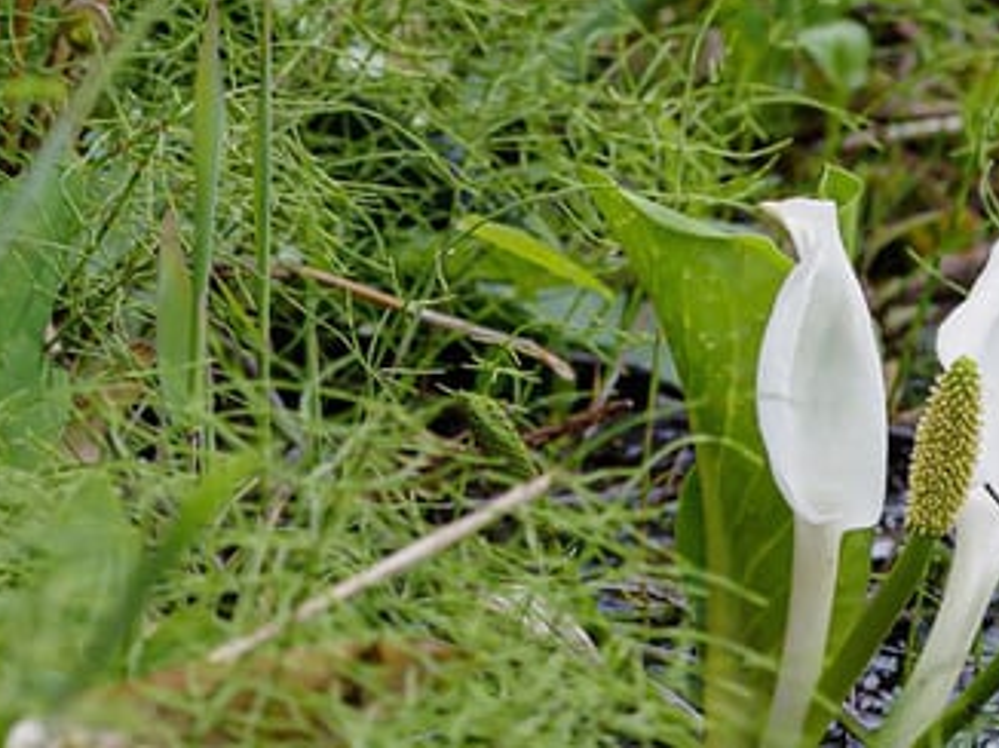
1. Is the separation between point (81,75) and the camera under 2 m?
Yes.
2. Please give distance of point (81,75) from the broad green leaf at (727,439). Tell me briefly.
I get 0.28 m.
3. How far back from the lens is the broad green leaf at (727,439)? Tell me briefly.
I'd say 1.42 m.
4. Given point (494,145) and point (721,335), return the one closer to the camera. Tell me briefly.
Point (721,335) is closer to the camera.
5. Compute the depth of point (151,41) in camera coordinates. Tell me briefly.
Estimated at 1.61 m.
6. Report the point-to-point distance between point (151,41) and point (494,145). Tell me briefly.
Roughly 0.13 m in a straight line.
